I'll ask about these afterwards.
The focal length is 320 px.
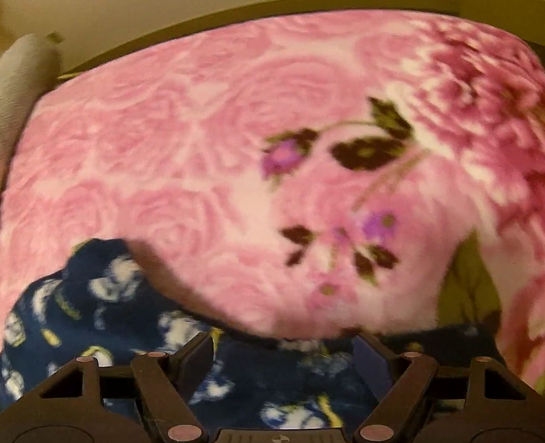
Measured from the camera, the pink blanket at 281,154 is 25 cm away.
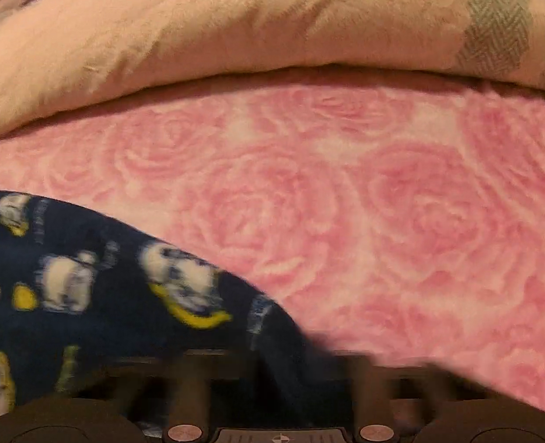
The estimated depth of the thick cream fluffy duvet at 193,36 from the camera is 26 cm.
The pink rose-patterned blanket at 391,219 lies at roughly 20 cm from the camera.
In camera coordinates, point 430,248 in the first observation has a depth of 19 cm.
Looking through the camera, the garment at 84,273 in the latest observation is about 15 cm away.
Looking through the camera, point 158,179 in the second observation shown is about 24 cm away.
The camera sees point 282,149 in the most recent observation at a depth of 24 cm.
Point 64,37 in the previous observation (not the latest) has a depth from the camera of 125 cm.
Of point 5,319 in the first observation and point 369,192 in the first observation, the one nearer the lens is point 369,192 in the first observation.
